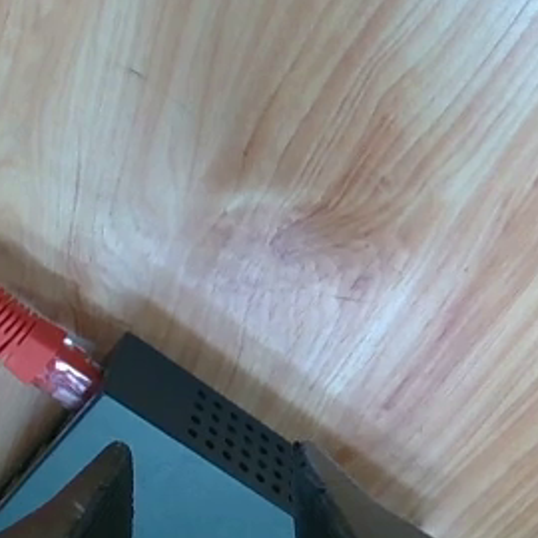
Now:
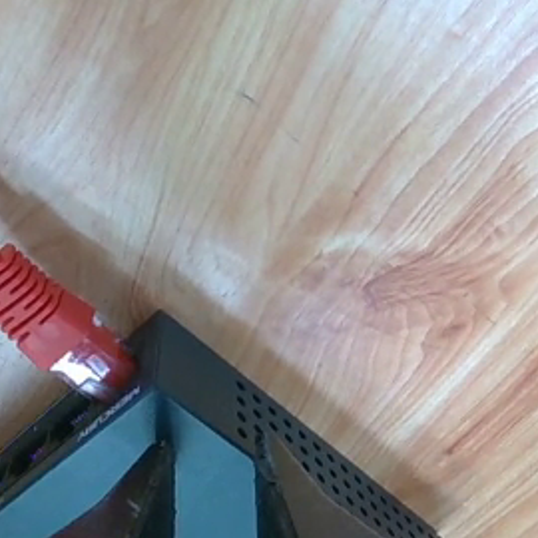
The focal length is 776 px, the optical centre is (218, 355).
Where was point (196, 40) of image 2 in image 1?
[84, 26]
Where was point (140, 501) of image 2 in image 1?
on the gripper
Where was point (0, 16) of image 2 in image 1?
out of view
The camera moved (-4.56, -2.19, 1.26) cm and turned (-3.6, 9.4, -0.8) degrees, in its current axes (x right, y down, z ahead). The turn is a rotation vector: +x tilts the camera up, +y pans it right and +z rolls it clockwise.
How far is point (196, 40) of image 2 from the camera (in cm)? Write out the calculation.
Same point in image 1: (84, 26)
Lens distortion: small
With the camera's turn undone = (84, 26) rotated by (3.6, -9.4, 0.8) degrees = (-53, -52)
Shift in x = -53 - 196 = -249 px
Pixels from centre = -53 - 218 = -271 px
Depth = (focal length × move right - pixels from centre × move ahead) / shift = (776 × (-4.56) - (-271) × 1.26) / (-249) = (-3538.56 - (-341.46)) / (-249) = -3197.1 / (-249) = 12.8 cm
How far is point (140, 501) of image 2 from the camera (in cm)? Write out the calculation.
Same point in image 1: it moves with the camera, so can't triangulate
Depth by eye ≈ 10.9 cm
